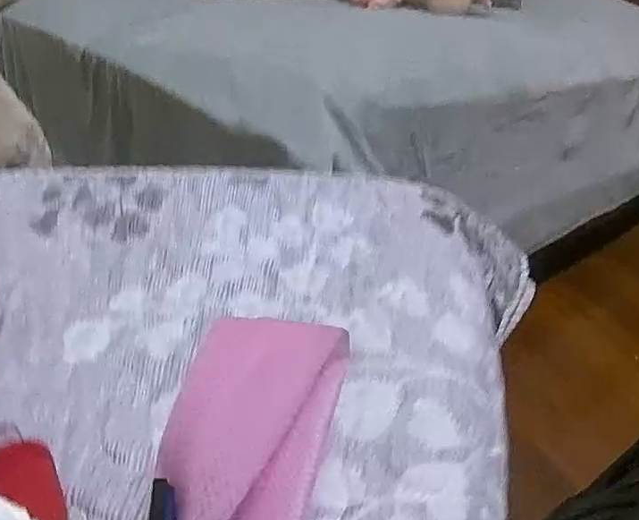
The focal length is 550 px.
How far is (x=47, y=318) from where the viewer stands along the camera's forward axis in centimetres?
23.0

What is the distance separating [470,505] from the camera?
0.525 ft

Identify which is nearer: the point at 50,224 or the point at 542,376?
the point at 50,224

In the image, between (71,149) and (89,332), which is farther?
(71,149)

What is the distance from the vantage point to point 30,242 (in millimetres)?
277

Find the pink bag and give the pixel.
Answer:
(252, 403)

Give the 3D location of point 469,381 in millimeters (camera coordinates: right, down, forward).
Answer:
(60, 44, 205)

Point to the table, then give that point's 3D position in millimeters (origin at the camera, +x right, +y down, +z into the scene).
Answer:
(265, 242), at (-27, -9, 275)

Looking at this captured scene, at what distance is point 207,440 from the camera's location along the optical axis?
0.360 feet

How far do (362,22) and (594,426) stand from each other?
2.488 ft

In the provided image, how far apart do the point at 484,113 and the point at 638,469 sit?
617mm

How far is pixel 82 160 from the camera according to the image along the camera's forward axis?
1180 millimetres

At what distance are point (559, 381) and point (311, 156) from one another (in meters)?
0.63

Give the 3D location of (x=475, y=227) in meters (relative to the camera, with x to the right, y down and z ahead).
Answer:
(0.094, -0.022, 0.321)

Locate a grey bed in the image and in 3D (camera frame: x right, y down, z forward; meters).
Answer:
(355,72), at (0.051, -0.220, 0.621)

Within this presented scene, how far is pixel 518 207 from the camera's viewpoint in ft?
2.69

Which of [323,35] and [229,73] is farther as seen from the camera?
[323,35]

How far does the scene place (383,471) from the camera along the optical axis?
168 millimetres

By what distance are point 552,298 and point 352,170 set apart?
666 mm

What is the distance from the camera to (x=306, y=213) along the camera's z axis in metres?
0.29
